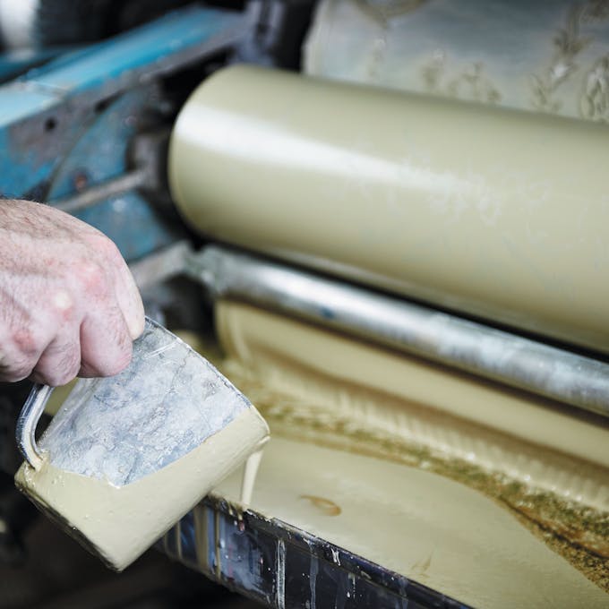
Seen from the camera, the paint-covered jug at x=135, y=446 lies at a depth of 696 millimeters.
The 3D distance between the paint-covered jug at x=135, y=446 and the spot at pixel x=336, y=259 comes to 289 millimeters.
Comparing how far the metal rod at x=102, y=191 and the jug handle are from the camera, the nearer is the jug handle.
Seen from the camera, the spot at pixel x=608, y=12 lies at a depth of 900 millimeters.
